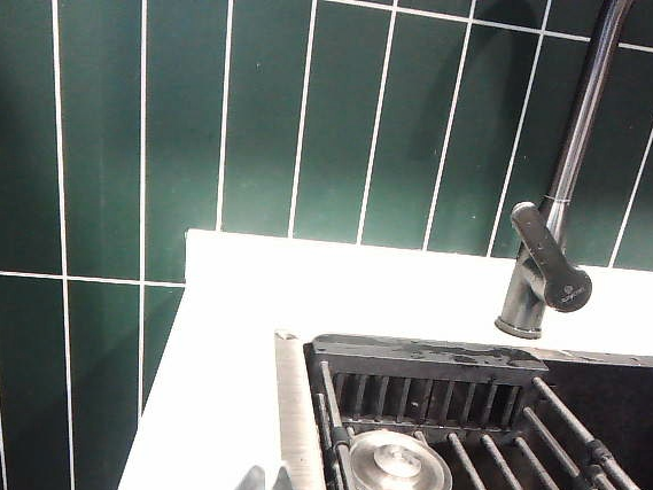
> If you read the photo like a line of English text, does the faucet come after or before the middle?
after
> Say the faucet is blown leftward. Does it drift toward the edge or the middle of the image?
the middle
